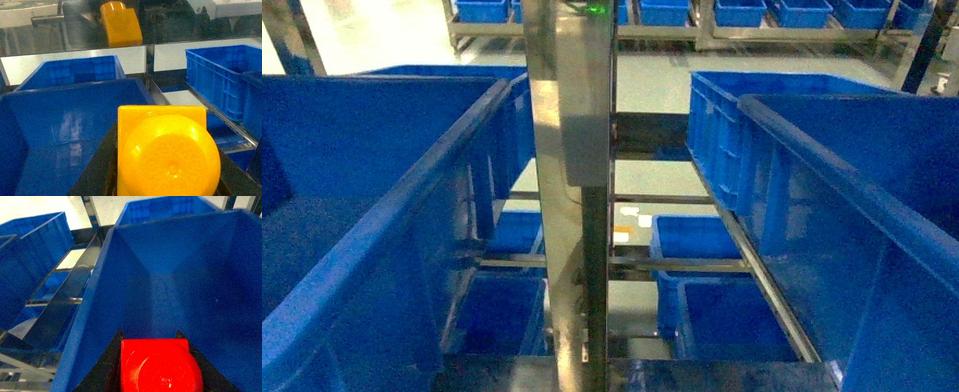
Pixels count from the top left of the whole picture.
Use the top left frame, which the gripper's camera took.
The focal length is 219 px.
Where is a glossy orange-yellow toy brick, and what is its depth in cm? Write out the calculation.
Location: (163, 156)
Edges: (117, 160), (220, 160)
Apparent span = 220 − 117 = 103 px
Physical span ≈ 3.0 cm
Depth = focal length × physical span ÷ apparent span = 219 × 3.0 ÷ 103 = 6.4 cm
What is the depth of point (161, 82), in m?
1.040
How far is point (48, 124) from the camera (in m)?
0.579
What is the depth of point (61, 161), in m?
0.547
